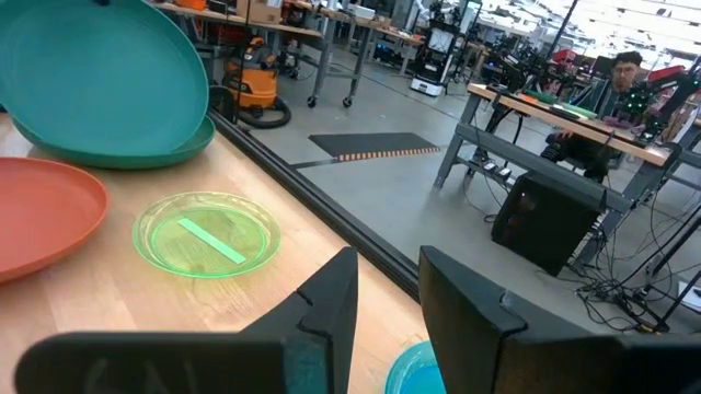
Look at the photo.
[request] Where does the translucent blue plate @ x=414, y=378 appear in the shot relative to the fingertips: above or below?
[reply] below
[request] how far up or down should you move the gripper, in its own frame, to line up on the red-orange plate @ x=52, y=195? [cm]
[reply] 7.4 cm down
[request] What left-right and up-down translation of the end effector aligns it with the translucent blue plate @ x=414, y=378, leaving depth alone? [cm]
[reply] 4.5 cm to the right, then 20.3 cm down
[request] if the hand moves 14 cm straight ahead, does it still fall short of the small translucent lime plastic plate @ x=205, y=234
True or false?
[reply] true
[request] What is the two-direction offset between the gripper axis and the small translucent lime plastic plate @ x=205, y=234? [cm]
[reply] 18.0 cm to the left, then 12.5 cm down
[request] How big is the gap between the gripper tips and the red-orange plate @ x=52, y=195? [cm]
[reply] 43.5 cm
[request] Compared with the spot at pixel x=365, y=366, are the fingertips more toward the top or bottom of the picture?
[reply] top
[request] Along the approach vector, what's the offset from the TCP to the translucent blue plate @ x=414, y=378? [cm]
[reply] 14.2 cm
